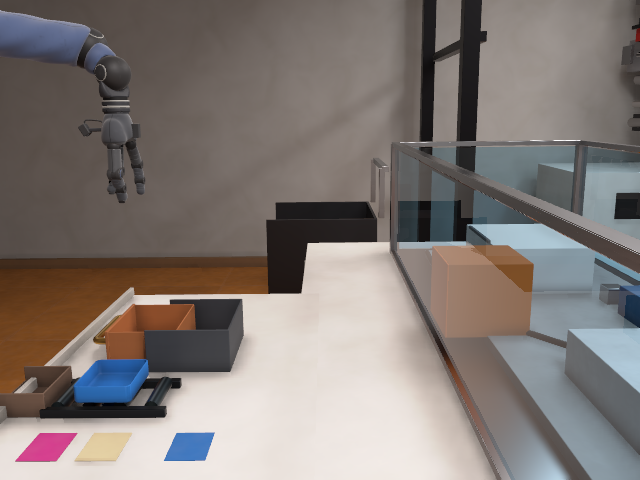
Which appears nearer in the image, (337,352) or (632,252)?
(632,252)

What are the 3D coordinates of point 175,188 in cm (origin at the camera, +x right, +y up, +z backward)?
(-133.8, 47.7, -558.5)

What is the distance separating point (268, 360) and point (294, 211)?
2.517m

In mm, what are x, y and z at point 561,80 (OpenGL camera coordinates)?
(2147, 1418, -5360)

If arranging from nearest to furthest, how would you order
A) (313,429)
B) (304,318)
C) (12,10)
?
(313,429) → (304,318) → (12,10)

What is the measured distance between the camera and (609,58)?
5.318m

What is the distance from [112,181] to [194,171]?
4292 millimetres

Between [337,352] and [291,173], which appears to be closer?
[337,352]

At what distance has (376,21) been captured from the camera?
207.36 inches

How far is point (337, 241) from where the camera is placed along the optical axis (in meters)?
3.275

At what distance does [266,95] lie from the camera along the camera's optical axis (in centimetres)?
540.4

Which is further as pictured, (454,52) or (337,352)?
(454,52)

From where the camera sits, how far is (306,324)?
1648 mm

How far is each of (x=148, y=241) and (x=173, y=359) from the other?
4541mm

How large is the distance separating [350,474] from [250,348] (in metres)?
0.575

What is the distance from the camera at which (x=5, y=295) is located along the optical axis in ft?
15.916

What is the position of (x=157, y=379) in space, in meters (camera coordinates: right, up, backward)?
(-0.344, -0.295, -1.276)

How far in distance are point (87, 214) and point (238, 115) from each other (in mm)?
1702

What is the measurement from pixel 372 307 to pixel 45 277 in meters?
4.436

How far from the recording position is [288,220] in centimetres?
325.3

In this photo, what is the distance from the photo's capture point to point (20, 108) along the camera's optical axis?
5.443 metres

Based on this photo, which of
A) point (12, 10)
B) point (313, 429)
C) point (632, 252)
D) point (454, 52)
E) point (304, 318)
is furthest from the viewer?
point (12, 10)

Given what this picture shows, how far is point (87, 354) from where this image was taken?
145.9 centimetres
